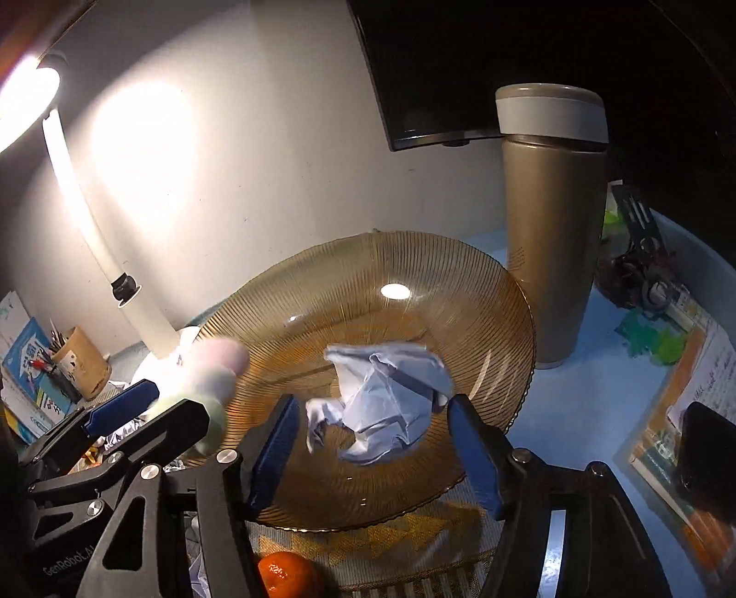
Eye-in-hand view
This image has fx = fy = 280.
I'm trying to tell which is farther from the camera, the surface at (191, 130) or the surface at (185, 419). Answer: That's the surface at (191, 130).
how far between the surface at (185, 419) and the surface at (186, 271)
Report lengths in cm. Answer: Estimated: 32.3 centimetres.
Tell me how far into the scene the surface at (186, 271) sits, measured from the camera. Report lengths in cm. Answer: 33.6 centimetres.
The surface at (207, 477) vs the surface at (196, 164): is the first one nearer the camera? (yes/no) Answer: yes
Straight-line distance, the surface at (431, 330) to the surface at (191, 130) (cm)? Answer: I'd say 35.9 centimetres.
